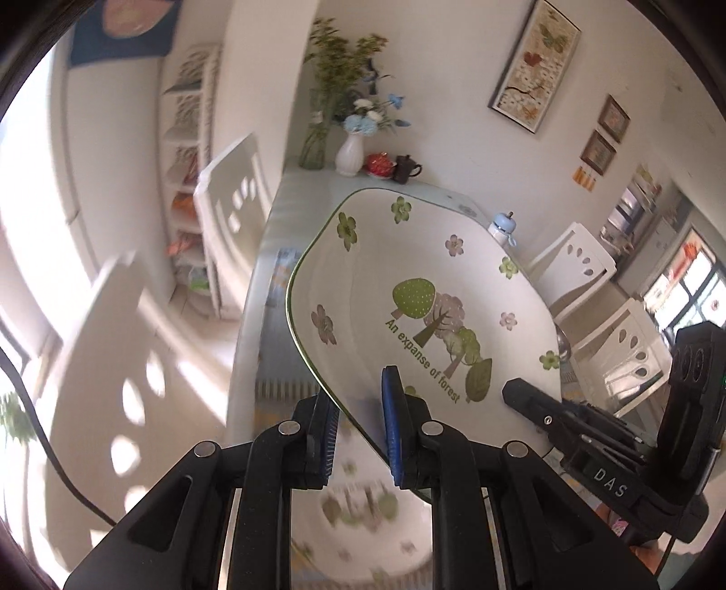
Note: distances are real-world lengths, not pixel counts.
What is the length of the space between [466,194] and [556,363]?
1.138 meters

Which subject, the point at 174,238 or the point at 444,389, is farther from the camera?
the point at 174,238

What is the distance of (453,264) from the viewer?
19.4cm

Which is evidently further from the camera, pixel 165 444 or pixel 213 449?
pixel 165 444

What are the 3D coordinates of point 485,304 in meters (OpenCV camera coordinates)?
(0.093, 0.001, 0.192)

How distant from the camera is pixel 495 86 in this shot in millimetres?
735

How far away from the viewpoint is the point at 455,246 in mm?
197

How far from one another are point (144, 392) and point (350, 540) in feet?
0.978

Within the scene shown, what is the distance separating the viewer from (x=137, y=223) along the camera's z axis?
77.7 centimetres

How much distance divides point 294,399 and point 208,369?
0.583 feet

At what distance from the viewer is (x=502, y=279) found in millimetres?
198

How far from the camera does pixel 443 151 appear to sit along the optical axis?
95.8 cm

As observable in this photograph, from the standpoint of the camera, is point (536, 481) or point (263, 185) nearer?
point (536, 481)

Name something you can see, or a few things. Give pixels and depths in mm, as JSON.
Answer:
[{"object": "white square-ish plate", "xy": [435, 291], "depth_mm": 180}]

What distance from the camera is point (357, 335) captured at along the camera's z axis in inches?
5.33

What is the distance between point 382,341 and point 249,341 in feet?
0.995

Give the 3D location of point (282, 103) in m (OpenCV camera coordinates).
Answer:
(-0.221, -0.571, 0.628)

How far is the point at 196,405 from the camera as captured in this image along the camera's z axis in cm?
35.2
